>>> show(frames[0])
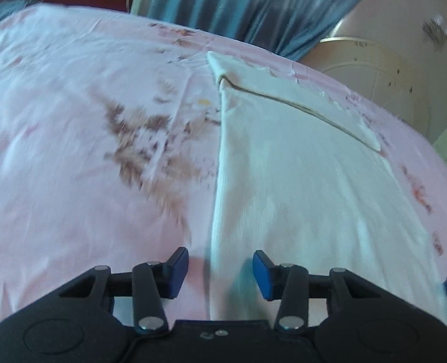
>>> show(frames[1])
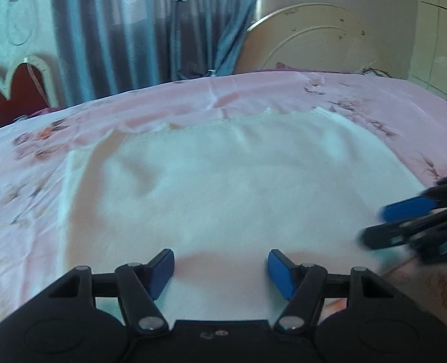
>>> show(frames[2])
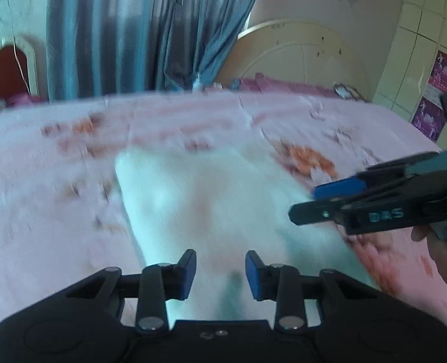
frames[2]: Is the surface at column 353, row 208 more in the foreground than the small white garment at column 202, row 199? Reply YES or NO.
YES
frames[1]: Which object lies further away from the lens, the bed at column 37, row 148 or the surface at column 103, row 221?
the bed at column 37, row 148
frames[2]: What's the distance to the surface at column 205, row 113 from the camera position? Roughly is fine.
459 mm
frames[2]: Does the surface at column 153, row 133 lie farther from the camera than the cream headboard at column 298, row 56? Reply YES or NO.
NO
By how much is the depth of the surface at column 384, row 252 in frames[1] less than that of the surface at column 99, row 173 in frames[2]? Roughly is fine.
124 mm
